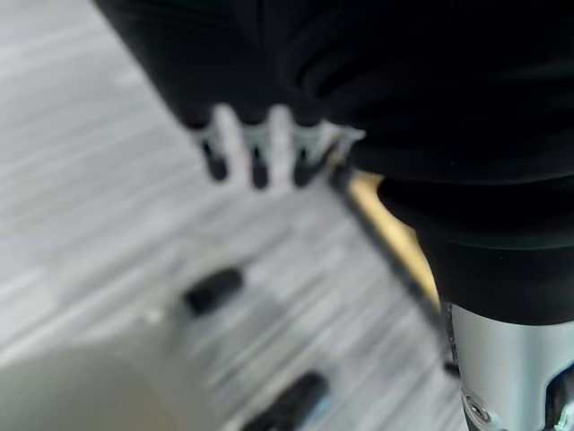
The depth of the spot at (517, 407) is 12.8 cm.
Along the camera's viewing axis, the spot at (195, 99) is 10.0 cm out.
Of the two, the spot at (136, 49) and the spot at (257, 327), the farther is the spot at (257, 327).
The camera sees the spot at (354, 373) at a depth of 60.3 cm.
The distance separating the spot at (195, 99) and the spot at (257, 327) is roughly 53.9 cm.
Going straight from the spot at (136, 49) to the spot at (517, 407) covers 20.5 cm.
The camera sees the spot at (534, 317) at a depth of 9.3 cm.
